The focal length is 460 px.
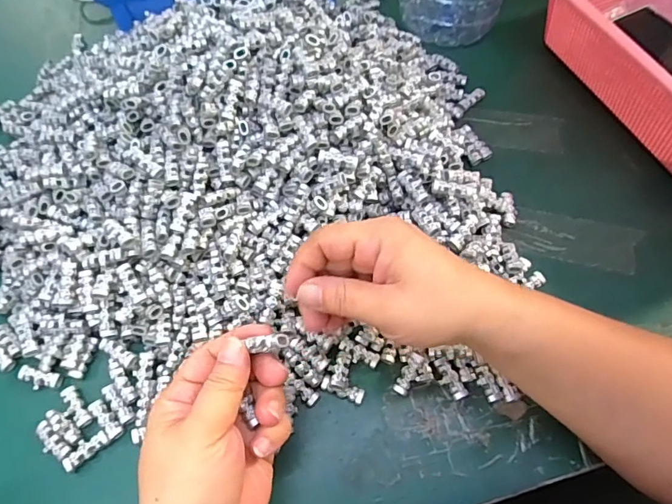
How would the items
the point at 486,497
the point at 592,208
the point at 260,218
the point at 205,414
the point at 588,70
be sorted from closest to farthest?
the point at 205,414, the point at 486,497, the point at 260,218, the point at 592,208, the point at 588,70

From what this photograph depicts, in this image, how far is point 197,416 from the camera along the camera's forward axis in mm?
228

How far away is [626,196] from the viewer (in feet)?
1.289

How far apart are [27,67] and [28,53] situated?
2.3 cm

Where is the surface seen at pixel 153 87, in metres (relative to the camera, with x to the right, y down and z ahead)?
(-0.143, -0.128, 0.359)

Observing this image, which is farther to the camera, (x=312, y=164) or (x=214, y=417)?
(x=312, y=164)

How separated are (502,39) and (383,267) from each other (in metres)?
0.360

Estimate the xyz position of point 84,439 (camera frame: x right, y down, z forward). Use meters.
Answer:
(-0.168, 0.126, 0.305)

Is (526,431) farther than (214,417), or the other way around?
(526,431)

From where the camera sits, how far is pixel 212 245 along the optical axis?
34.1cm

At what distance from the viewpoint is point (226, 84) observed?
13.72 inches

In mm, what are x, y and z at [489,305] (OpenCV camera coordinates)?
(81, 29, 246)

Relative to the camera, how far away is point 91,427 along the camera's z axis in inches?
12.20

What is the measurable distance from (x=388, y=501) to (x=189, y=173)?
264 millimetres

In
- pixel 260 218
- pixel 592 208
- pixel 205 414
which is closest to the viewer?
pixel 205 414

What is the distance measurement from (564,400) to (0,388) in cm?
37.4

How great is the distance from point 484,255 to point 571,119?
0.632ft

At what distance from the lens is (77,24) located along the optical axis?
525mm

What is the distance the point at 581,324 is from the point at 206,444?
20.5 cm

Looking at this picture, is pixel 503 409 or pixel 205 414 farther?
pixel 503 409

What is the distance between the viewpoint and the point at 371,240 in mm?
247

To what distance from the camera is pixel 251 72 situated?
35.9cm

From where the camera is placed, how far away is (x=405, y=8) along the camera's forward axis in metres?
0.490
